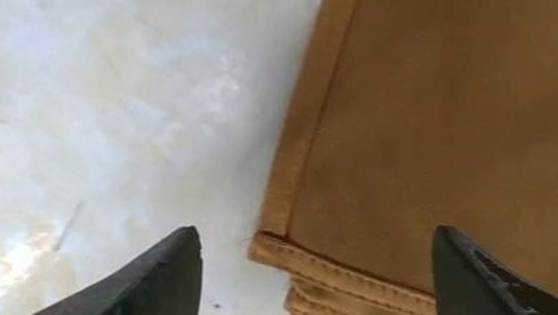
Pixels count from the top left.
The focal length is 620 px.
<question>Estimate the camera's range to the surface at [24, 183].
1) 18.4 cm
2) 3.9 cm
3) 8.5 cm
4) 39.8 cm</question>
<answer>1)</answer>
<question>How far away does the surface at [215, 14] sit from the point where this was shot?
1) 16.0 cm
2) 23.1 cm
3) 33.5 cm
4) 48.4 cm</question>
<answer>1)</answer>
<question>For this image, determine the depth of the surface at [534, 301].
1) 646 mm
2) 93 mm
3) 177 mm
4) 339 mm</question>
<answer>2)</answer>
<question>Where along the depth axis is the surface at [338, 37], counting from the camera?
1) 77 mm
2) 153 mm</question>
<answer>2)</answer>
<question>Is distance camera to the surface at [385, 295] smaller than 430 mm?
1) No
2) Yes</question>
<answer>2)</answer>
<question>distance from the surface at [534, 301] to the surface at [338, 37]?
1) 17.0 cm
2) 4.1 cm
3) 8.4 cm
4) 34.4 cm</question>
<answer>3)</answer>
